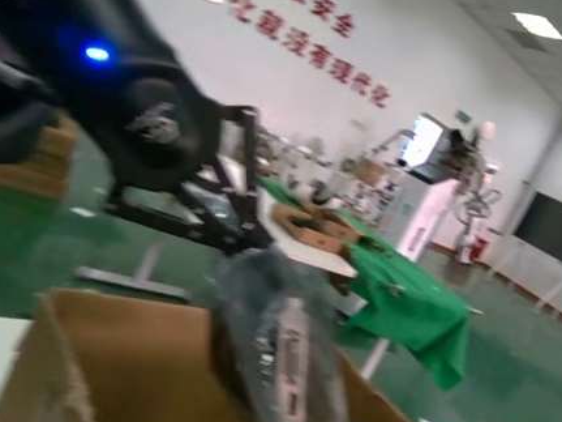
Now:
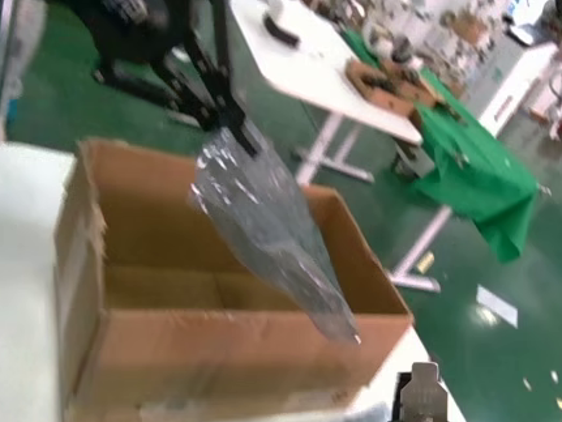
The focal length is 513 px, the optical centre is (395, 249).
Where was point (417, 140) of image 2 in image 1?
[352, 274]
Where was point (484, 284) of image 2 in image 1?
[425, 416]
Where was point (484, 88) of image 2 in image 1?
[396, 222]
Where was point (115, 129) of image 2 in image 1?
[9, 293]
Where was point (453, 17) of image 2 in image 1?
[353, 164]
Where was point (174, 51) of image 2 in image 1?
[197, 176]
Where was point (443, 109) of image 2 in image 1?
[367, 243]
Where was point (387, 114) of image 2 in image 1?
[319, 251]
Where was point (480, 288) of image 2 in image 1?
[423, 421]
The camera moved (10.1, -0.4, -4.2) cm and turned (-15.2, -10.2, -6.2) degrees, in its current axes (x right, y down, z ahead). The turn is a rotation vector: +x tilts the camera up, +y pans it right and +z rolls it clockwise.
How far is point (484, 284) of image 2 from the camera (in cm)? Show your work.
Match in image 1: (425, 416)
Lens distortion: small
Corrected for the turn = (425, 416) rotated by (15.2, 10.2, 6.2) degrees = (504, 284)
Disparity in x = 504 - 484 = 20 px
Pixels from centre = 504 - 395 = 109 px
Depth = (focal length * move right - pixels from centre * move ahead) / disparity = (513 * 10.1 - 109 * (-4.2)) / 20 = (5181.3 - (-457.8)) / 20 = 5639.1 / 20 = 282.0 cm
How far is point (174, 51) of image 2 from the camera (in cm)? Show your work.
Match in image 1: (197, 176)
Lens distortion: small
Corrected for the turn = (197, 176) rotated by (15.2, 10.2, 6.2) degrees = (302, 18)
Disparity in x = 302 - 174 = 128 px
Pixels from centre = 302 - 395 = -93 px
Depth = (focal length * move right - pixels from centre * move ahead) / disparity = (513 * 10.1 - (-93) * (-4.2)) / 128 = (5181.3 - 390.6) / 128 = 4790.7 / 128 = 37.4 cm
